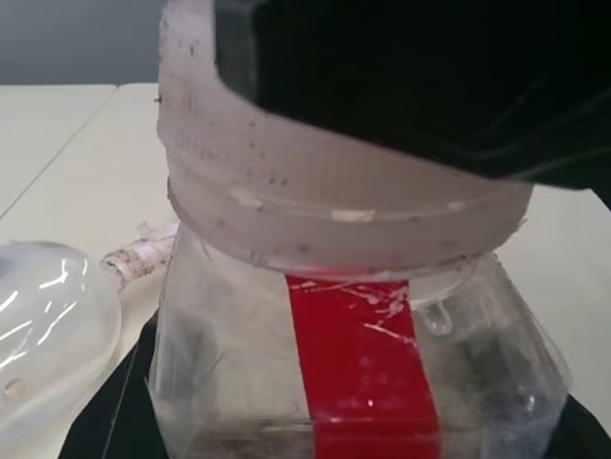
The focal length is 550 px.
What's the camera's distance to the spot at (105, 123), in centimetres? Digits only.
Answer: 50.8
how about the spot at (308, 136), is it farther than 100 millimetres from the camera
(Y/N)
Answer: N
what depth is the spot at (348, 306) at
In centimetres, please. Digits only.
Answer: 5.7
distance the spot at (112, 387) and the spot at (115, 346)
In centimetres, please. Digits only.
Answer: 18.0
